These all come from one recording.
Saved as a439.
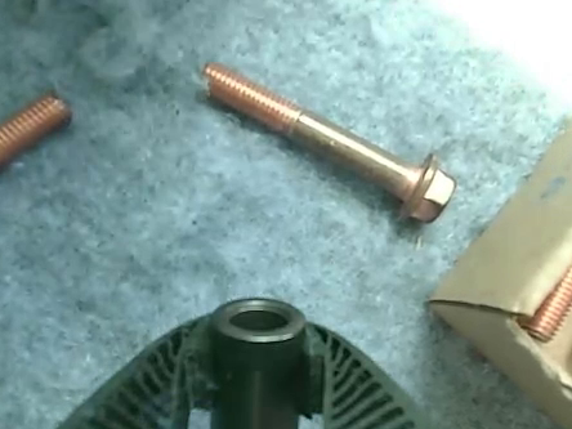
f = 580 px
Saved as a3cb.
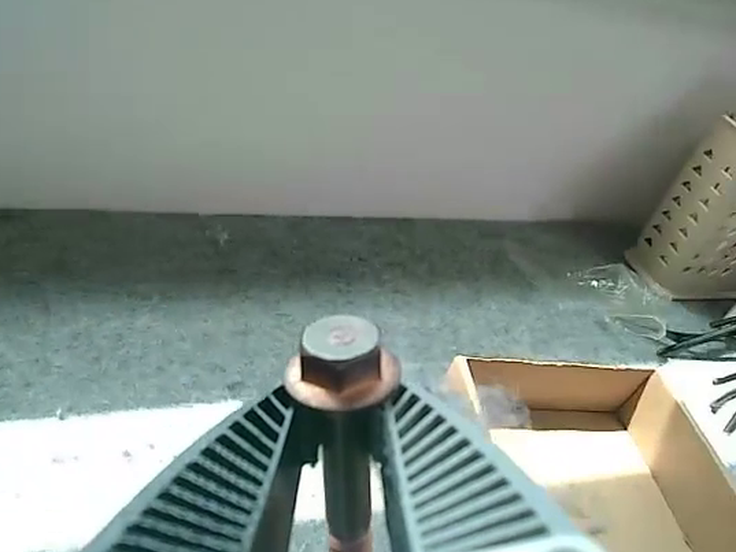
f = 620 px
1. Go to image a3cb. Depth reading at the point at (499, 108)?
0.523 metres
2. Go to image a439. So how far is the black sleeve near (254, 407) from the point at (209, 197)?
0.067 metres
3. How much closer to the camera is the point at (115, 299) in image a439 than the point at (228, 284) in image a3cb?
0.291 metres
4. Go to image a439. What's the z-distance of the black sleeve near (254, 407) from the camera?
0.109 metres
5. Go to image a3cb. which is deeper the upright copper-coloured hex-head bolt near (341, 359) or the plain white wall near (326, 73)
The plain white wall
